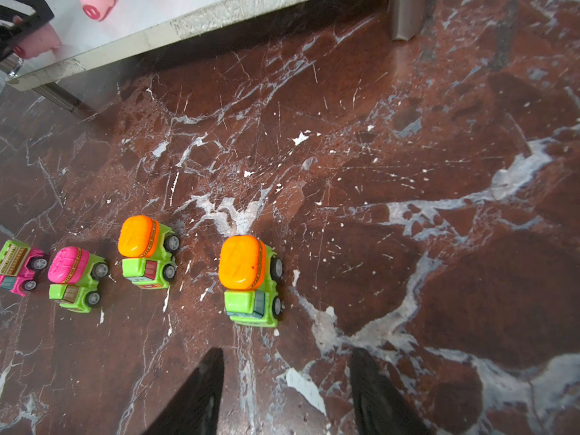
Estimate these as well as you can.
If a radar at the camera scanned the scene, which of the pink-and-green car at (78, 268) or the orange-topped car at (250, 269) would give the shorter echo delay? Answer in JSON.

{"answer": "the orange-topped car"}

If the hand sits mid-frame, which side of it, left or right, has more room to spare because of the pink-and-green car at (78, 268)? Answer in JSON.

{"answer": "right"}

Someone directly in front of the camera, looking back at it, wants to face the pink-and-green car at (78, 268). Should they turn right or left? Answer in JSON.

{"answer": "right"}

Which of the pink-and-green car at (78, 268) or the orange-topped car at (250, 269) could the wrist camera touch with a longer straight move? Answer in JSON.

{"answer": "the pink-and-green car"}

